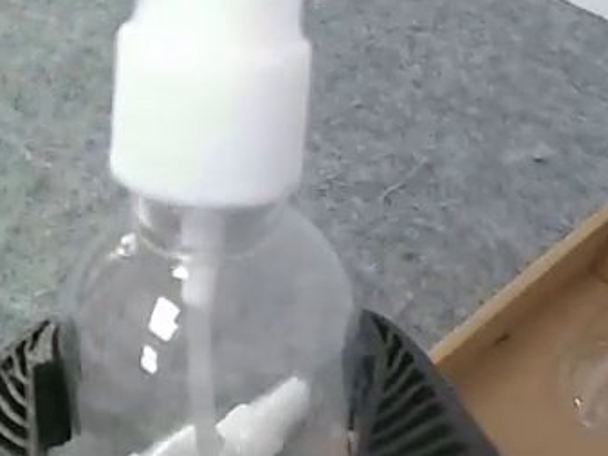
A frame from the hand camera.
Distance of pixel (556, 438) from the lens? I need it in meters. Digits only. 0.37
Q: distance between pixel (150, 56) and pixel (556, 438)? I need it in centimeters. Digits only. 33
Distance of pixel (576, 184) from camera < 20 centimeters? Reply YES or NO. NO.
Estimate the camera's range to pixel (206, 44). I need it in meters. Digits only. 0.09
